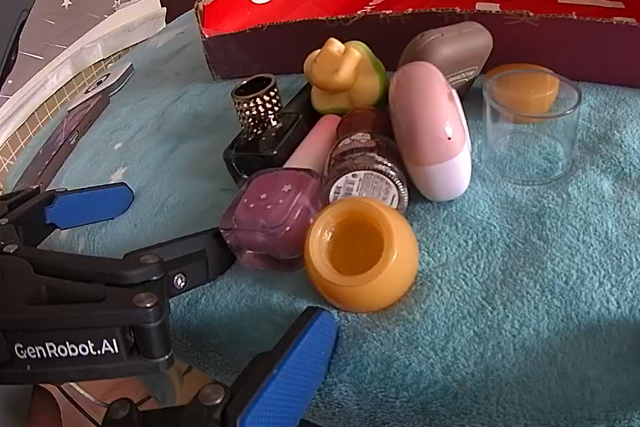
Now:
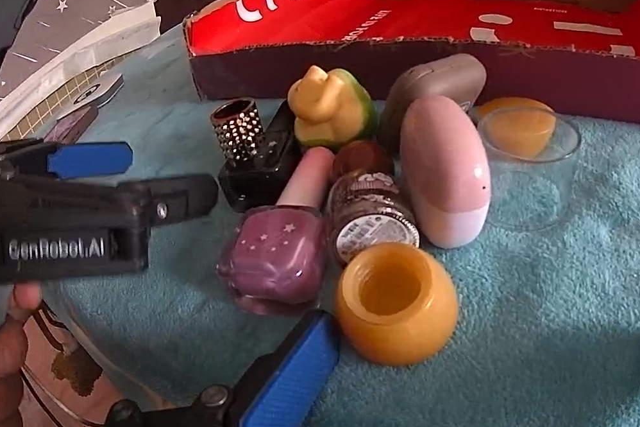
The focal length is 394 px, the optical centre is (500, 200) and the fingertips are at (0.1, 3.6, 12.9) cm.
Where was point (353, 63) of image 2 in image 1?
[365, 36]
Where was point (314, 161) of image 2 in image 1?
[323, 127]
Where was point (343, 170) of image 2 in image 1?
[347, 133]
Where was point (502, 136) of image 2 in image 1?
[508, 97]
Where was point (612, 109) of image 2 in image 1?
[615, 74]
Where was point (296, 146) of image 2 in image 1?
[312, 115]
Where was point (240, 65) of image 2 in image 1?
[252, 44]
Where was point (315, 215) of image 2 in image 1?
[313, 175]
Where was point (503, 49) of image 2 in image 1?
[508, 17]
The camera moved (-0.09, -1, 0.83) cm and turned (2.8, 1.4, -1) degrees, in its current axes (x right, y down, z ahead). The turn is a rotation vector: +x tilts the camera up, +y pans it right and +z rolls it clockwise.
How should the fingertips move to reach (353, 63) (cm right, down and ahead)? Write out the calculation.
Match in image 1: (365, 36)
Lens distortion: too large to triangulate
Depth: about 19.5 cm
Right of the camera: about -8.1 cm
Down from the camera: about -7.5 cm
From the fingertips = (right, down, depth) - fingertips = (-8.1, -7.5, 19.5) - (0.1, 3.6, 12.9) = (-8.2, -11.1, 6.6) cm
Would closing now pinch that exact spot? no
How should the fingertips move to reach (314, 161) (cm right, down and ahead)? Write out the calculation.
Match in image 1: (323, 127)
Lens distortion: too large to triangulate
Depth: about 15.2 cm
Right of the camera: about -7.8 cm
Down from the camera: about -1.7 cm
From the fingertips = (right, down, depth) - fingertips = (-7.8, -1.7, 15.2) - (0.1, 3.6, 12.9) = (-7.9, -5.3, 2.3) cm
Would closing now pinch that exact spot? no
